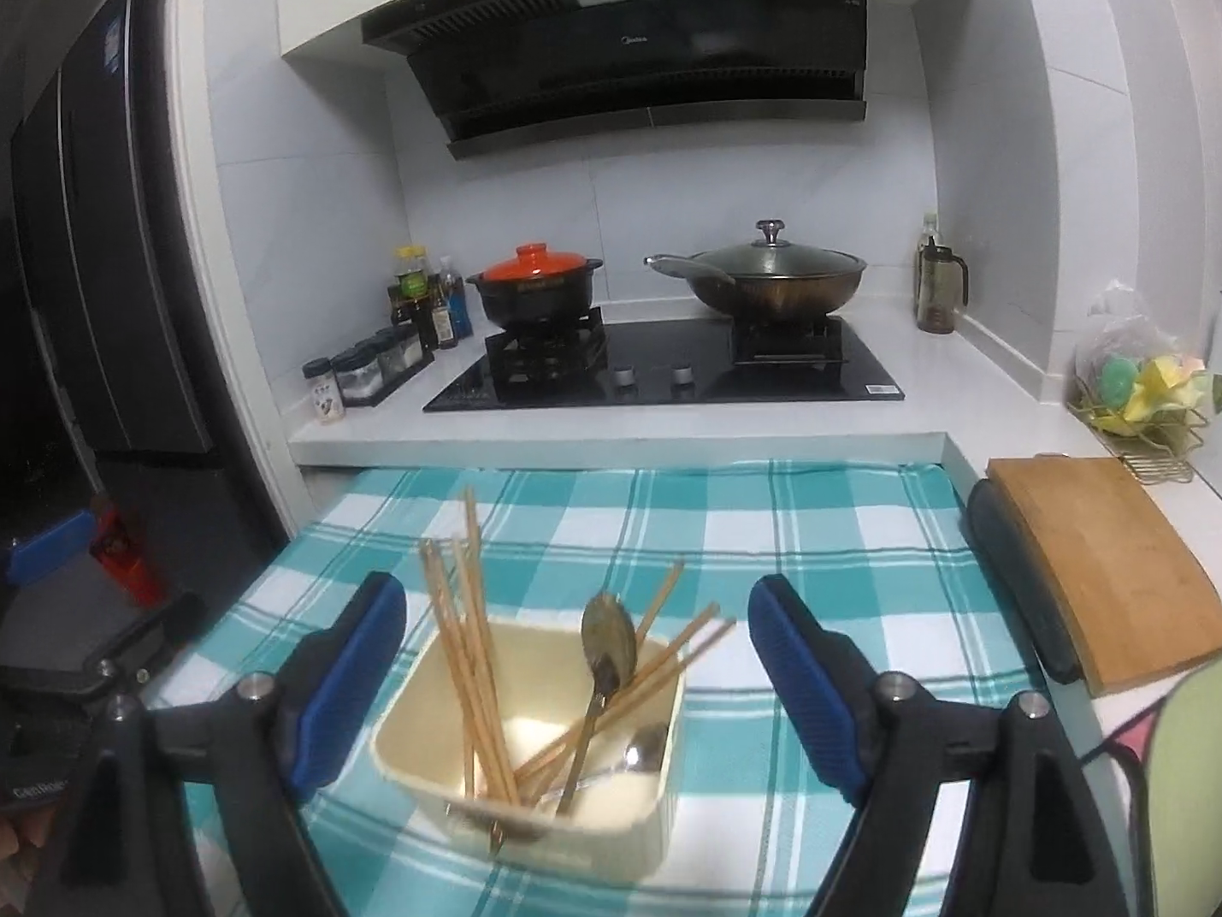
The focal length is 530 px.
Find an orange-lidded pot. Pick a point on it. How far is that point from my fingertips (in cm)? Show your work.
Where the fingertips would meet: at (579, 577), depth ≈ 12.9 cm
Orange-lidded pot: at (537, 286), depth ≈ 86.3 cm
Forward = object depth − fingertip depth = 86.3 − 12.9 = 73.4 cm
Right of the fingertips ≈ -6.4 cm
Down from the fingertips ≈ -28.2 cm
Distance = √(forward² + right² + down²) = √(73.4² + (-6.4)² + (-28.2)²) = 78.9 cm
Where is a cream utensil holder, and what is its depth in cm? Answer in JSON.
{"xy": [584, 838], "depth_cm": 19.7}
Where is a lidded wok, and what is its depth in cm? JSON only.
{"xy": [772, 278], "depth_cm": 69.8}
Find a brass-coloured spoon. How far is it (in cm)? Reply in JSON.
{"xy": [607, 646], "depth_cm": 25.7}
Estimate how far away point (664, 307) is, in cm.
114.9
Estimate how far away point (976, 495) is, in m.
0.440
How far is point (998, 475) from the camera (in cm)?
41.8
